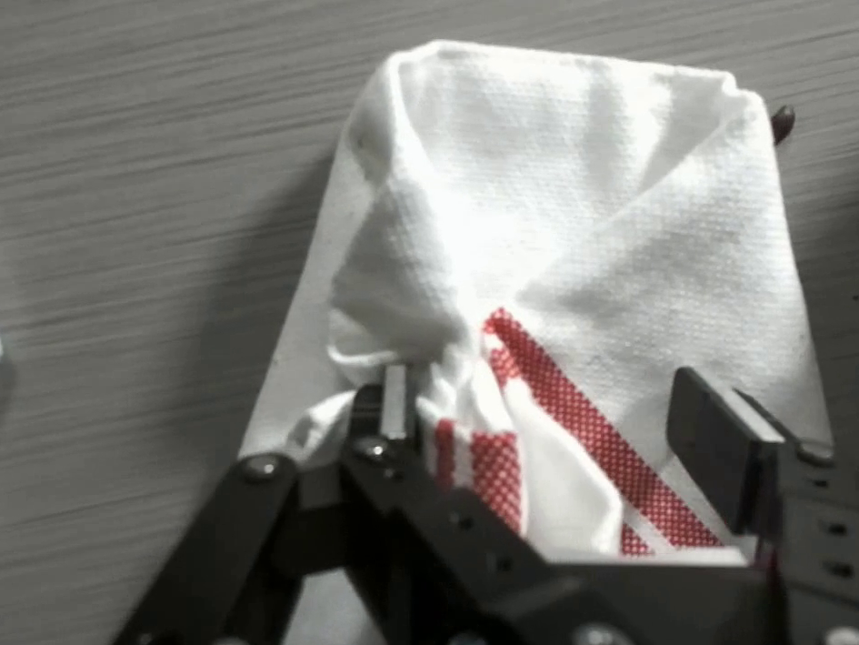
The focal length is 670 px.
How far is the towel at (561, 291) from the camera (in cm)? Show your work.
Real size ≈ 13.2 cm
Edge pixels: (319, 215), (817, 372)
Apparent size = √((817 - 319)² + (372 - 215)²) = 522 px
Depth = focal length · real size / apparent size = 670 · 13.2 / 522 = 16.9 cm
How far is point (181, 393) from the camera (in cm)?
18.1
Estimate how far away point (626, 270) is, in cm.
16.1
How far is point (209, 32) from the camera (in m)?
0.17
